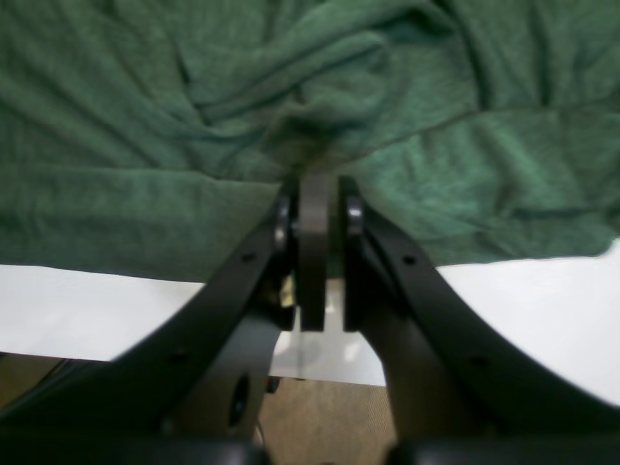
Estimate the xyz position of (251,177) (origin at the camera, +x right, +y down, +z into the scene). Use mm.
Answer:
(-31, -30, 192)

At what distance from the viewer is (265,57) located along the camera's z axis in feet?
0.577

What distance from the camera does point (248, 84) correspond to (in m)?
0.180

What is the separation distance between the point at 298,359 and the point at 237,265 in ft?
0.487

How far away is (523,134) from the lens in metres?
0.169

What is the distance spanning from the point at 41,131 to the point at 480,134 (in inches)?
9.47

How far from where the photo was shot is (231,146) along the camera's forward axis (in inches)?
7.53

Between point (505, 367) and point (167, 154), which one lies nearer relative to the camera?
point (505, 367)

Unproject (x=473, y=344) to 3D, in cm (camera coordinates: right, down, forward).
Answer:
(2.8, 1.9, 5.9)

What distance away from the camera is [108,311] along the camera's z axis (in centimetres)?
22.5

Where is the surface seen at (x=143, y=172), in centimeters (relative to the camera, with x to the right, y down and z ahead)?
(-9.1, -3.3, 19.7)

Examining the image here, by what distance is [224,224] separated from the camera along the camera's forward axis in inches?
7.53

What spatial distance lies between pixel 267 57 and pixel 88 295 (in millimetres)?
178

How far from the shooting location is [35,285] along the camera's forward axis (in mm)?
229

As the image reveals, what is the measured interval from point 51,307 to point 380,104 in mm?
234

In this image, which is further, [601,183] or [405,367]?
[601,183]

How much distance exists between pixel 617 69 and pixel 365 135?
0.127m

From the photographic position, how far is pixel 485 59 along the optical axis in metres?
0.169

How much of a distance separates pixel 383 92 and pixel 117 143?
14.7 cm

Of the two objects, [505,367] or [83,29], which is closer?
[505,367]

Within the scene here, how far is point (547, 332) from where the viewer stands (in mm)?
198
